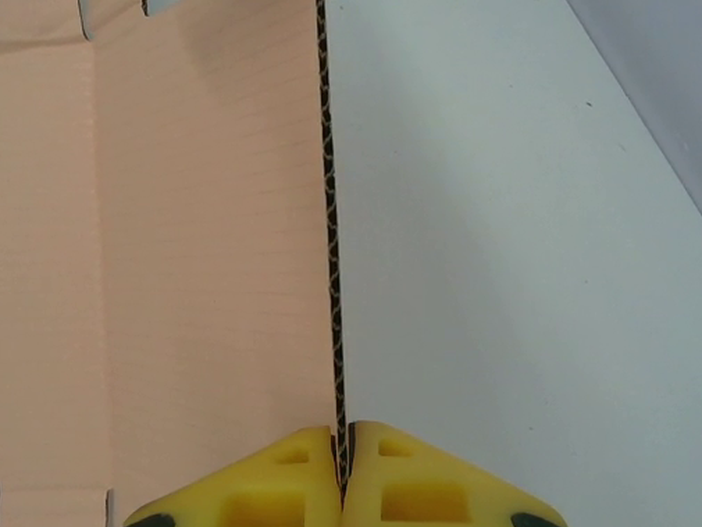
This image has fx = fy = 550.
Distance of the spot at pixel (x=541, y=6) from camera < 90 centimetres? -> yes
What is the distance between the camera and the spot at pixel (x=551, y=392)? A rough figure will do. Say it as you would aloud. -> thirty-one centimetres
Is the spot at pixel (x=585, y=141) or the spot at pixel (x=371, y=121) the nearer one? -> the spot at pixel (x=371, y=121)
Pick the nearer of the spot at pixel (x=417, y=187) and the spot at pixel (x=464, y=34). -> the spot at pixel (x=417, y=187)
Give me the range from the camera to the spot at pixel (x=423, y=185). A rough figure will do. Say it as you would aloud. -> thirty-four centimetres
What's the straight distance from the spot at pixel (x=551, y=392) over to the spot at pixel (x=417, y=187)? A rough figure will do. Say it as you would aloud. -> fourteen centimetres
